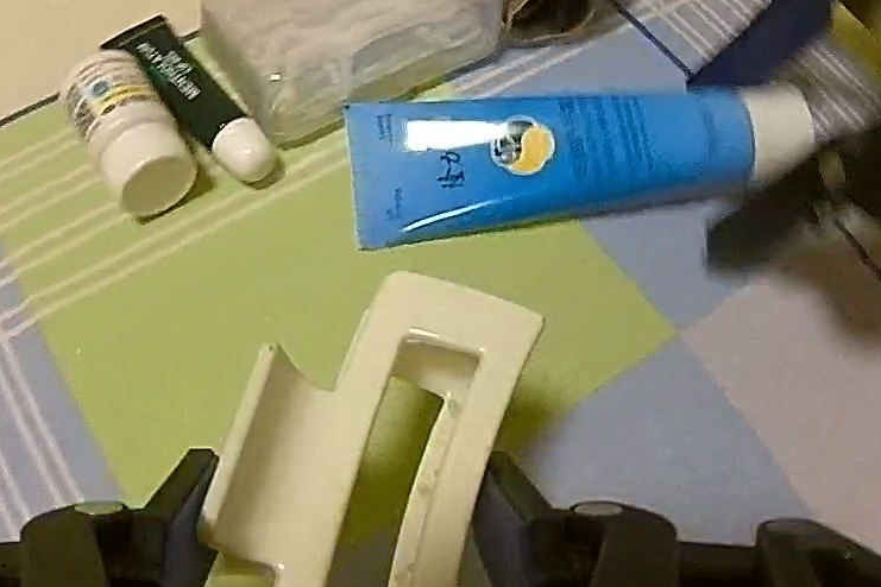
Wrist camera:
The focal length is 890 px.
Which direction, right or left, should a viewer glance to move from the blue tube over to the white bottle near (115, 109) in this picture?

left

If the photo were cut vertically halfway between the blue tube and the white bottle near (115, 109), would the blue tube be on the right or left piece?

right

